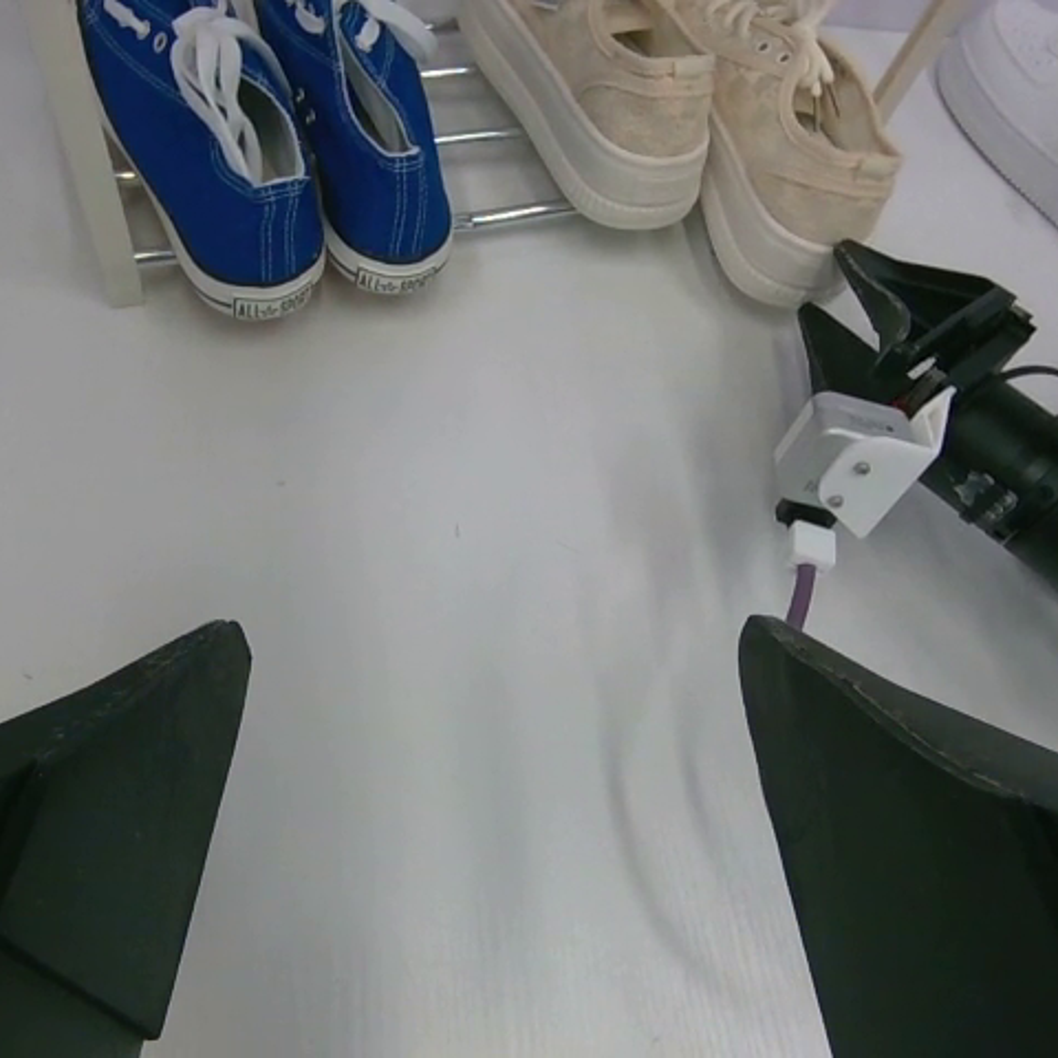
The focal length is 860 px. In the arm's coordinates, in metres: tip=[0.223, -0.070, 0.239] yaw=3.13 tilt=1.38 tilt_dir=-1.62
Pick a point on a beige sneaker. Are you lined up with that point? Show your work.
Beige sneaker: at (609, 89)
Going straight down, the gripper lands at: (403, 848)
Gap right in the image ≈ 0.078 m
Gap up in the image ≈ 0.349 m
Image right, in the arm's axes = (cos(yaw), sin(yaw)) = (cos(3.13), sin(3.13)) = (-1.000, 0.012)
Image up, in the arm's axes = (-sin(yaw), cos(yaw)) = (-0.012, -1.000)
Move = gap right × image right + gap up × image up = 0.078 × (-1.000, 0.012) + 0.349 × (-0.012, -1.000) = (-0.082, -0.348) m
Target = tip + move = (0.223, -0.070) + (-0.082, -0.348) = (0.141, -0.418) m
Distance to move = √((-0.082)² + (-0.348)²) = 0.358 m
Lined up (within 0.02 m)? 0.358 ≥ 0.02, so no
